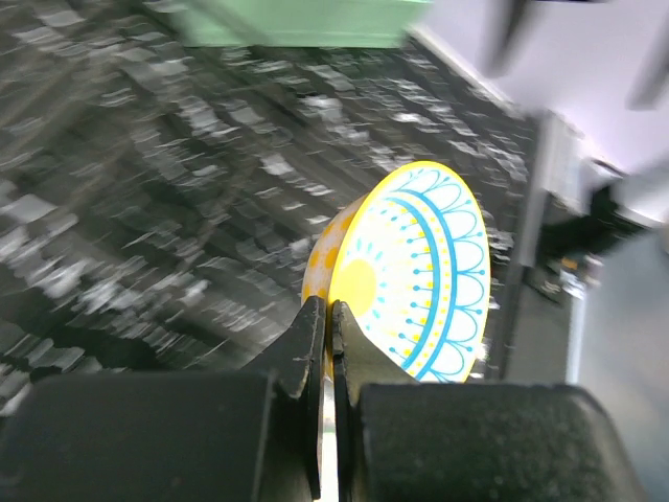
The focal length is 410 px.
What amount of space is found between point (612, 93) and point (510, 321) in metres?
0.500

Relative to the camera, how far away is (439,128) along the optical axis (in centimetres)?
63.4

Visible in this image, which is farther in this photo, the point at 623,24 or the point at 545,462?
the point at 623,24

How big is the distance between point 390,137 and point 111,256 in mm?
390

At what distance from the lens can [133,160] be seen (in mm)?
411

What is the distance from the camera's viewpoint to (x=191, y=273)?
15.89 inches

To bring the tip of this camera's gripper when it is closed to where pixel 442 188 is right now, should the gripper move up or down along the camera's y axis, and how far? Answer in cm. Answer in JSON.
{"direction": "up", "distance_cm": 5.2}

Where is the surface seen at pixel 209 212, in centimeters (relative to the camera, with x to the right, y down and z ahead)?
(-13.3, -4.4, 43.0)

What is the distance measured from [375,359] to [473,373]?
1.582ft

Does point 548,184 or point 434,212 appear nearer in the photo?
point 434,212

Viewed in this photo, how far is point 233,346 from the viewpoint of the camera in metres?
0.401

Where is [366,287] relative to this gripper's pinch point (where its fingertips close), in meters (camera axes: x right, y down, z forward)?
(0.018, -0.003, 0.061)

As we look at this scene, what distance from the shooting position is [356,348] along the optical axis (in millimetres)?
98

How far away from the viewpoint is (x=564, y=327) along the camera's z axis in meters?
0.622

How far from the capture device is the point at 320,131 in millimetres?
528

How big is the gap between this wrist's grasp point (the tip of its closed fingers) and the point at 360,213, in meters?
0.038

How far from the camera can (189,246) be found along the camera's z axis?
16.18 inches

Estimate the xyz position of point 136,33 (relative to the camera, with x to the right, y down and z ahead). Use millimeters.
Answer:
(-224, -248, 453)

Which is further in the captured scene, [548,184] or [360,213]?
[548,184]

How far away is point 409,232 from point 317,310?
0.102 m

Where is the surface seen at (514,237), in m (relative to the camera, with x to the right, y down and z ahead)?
(0.282, -0.027, 0.639)

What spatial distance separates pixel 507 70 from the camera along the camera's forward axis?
0.778m

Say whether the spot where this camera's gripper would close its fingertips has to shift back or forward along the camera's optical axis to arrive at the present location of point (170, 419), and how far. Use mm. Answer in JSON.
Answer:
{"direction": "back", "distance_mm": 117}

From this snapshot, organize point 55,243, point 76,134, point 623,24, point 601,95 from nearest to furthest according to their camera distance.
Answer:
1. point 55,243
2. point 76,134
3. point 623,24
4. point 601,95

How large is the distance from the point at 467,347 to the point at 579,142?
77.8 cm

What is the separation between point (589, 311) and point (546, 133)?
13.42 inches

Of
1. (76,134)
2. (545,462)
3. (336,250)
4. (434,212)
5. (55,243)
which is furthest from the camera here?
(76,134)
